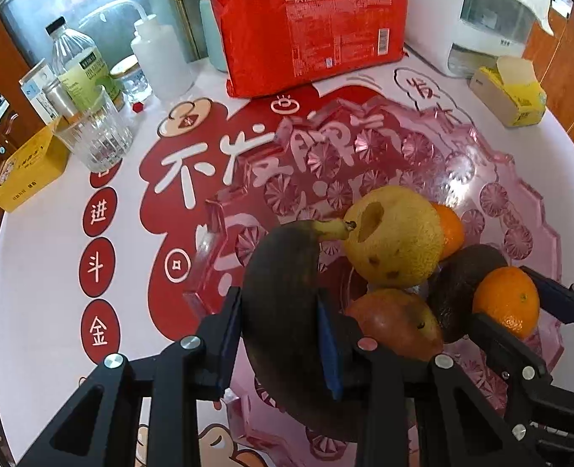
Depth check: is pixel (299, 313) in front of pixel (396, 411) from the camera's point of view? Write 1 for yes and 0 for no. 0
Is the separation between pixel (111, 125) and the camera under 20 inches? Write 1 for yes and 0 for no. 1
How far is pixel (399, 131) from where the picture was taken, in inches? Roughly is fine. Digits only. 7
